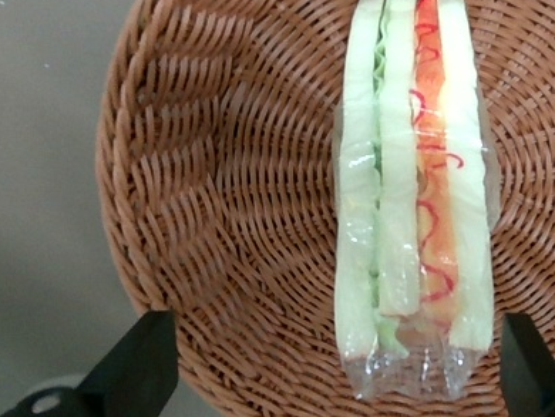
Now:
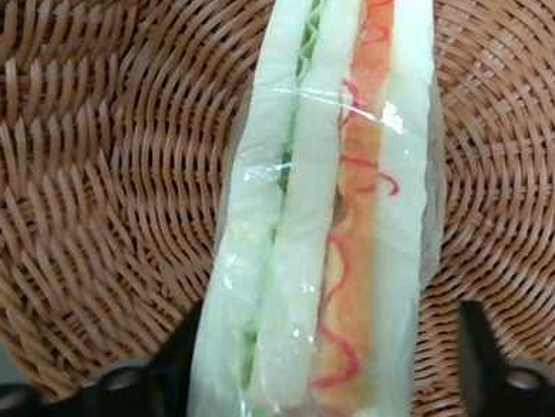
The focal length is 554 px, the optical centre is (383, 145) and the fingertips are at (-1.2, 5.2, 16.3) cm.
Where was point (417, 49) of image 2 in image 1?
[463, 62]
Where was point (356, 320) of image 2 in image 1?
[448, 254]
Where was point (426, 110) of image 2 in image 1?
[475, 105]
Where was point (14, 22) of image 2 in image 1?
[153, 76]
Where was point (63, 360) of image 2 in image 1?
[196, 344]
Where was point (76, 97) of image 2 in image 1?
[191, 132]
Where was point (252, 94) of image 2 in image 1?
[344, 108]
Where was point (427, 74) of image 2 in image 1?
[473, 80]
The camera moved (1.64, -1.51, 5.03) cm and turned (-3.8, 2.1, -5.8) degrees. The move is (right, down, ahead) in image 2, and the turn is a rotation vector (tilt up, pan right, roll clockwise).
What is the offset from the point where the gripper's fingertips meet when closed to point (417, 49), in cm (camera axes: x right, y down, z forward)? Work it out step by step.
Match in image 1: (463, 62)
Lens distortion: small
With the camera's turn undone = (463, 62) rotated by (3.8, -2.1, 5.8) degrees = (453, 32)
Disparity in x = 453 - 417 = 36 px
Pixels from centre = 453 - 383 = 70 px
Depth = (focal length * move right - pixels from centre * move ahead) / disparity = (554 * 1.64 - 70 * 5.03) / 36 = (908.56 - 352.1) / 36 = 556.46 / 36 = 15.5 cm
Right of the camera = (x - centre x) * depth / focal length = (417 - 383) * 15.5 / 554 = 1.0 cm
Down from the camera = (y - centre y) * depth / focal length = (49 - 145) * 15.5 / 554 = -2.7 cm
Offset = (right, down, depth) - fingertips = (1.0, -2.7, 15.5) - (-1.2, 5.2, 16.3) = (2.2, -7.9, -0.8) cm
Is that point where the fingertips would close? no
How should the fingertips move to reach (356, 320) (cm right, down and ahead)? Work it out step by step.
Match in image 1: (448, 254)
Lens distortion: small
With the camera's turn undone = (448, 254) rotated by (3.8, -2.1, 5.8) degrees = (418, 221)
Disparity in y = 221 - 320 = -99 px
Pixels from centre = 221 - 145 = 76 px
Depth = (focal length * move down - pixels from centre * move ahead) / disparity = (554 * (-1.51) - 76 * 5.03) / (-99) = (-836.54 - 382.28) / (-99) = -1218.82 / (-99) = 12.3 cm
Right of the camera = (x - centre x) * depth / focal length = (356 - 383) * 12.3 / 554 = -0.6 cm
Down from the camera = (y - centre y) * depth / focal length = (320 - 145) * 12.3 / 554 = 3.9 cm
Offset = (right, down, depth) - fingertips = (-0.6, 3.9, 12.3) - (-1.2, 5.2, 16.3) = (0.6, -1.3, -4.0) cm
Is that point where the fingertips would close? no
